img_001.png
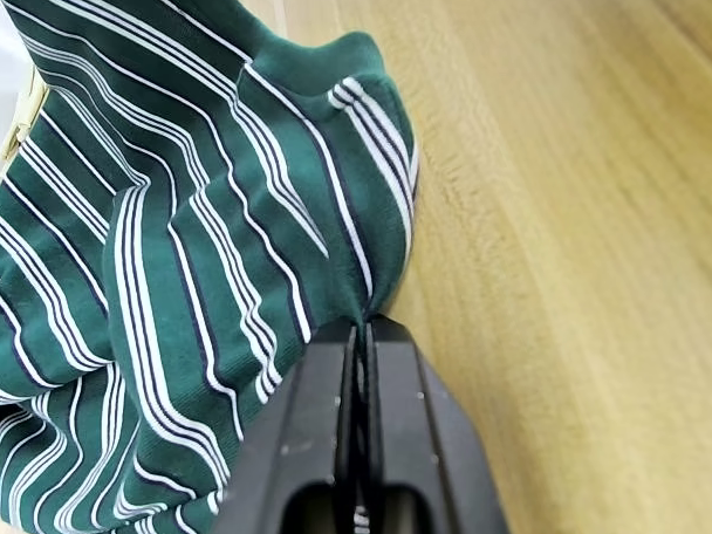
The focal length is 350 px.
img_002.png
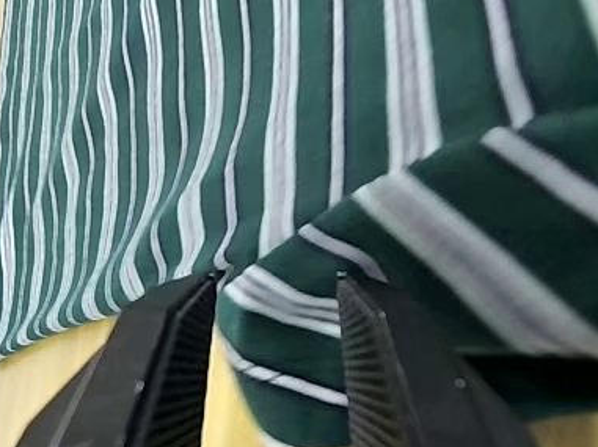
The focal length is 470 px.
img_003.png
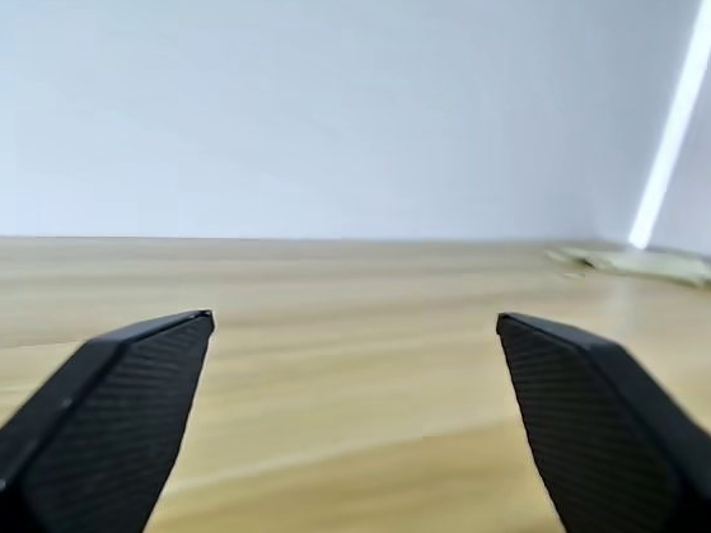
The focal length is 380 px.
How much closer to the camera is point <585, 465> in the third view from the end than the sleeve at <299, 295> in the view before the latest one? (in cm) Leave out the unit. 4
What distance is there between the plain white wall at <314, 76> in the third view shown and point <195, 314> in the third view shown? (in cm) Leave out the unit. 62
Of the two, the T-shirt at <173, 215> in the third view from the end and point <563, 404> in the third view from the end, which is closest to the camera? point <563, 404> in the third view from the end
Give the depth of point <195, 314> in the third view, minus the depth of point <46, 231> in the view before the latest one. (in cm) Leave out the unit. -14
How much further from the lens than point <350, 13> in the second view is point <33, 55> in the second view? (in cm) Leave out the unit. 14
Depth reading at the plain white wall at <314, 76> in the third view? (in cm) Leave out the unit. 62
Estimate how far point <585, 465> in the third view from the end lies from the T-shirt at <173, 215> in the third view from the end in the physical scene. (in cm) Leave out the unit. 15
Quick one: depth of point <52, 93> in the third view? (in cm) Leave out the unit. 51
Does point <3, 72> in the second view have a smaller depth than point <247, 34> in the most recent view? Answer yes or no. yes
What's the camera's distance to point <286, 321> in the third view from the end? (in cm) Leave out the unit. 10
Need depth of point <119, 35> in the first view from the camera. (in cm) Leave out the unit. 13
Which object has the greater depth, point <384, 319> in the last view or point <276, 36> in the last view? point <276, 36> in the last view
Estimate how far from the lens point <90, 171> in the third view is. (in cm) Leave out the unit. 56
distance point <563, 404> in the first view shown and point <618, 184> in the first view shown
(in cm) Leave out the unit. 5
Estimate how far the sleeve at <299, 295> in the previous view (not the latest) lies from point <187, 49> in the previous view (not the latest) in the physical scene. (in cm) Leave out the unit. 11
